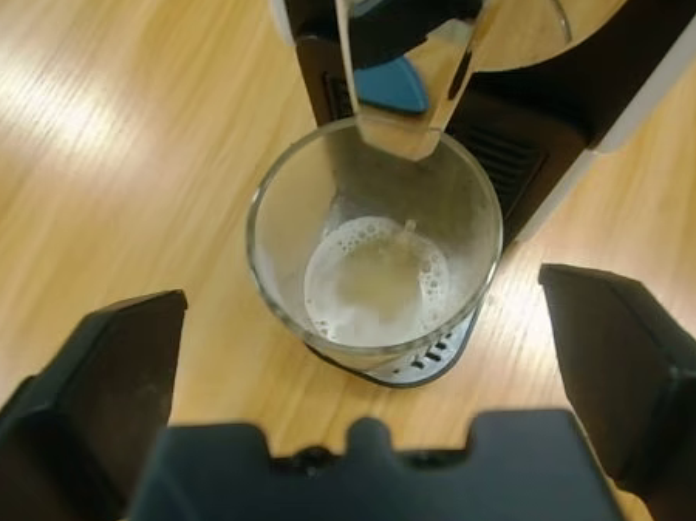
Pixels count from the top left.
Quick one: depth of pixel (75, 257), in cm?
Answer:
Its depth is about 25.6 centimetres.
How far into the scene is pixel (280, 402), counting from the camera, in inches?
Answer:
Its depth is about 8.7 inches.
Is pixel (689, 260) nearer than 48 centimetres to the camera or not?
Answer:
yes
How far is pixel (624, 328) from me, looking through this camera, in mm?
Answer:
Roughly 84 millimetres.
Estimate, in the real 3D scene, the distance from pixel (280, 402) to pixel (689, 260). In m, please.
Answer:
roughly 0.220 metres
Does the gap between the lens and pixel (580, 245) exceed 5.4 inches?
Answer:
yes
